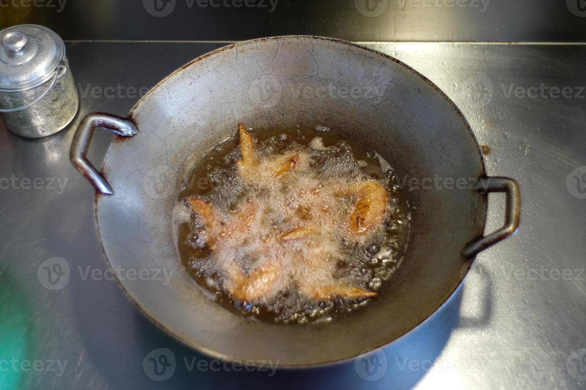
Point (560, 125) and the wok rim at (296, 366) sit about 0.566 meters from each other.
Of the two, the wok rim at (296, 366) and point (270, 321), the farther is point (270, 321).
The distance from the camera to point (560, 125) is 0.884 meters.
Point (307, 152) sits 0.830 meters from the camera.
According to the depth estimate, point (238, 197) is 0.790 meters from the camera.
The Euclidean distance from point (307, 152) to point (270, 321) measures 0.257 meters.
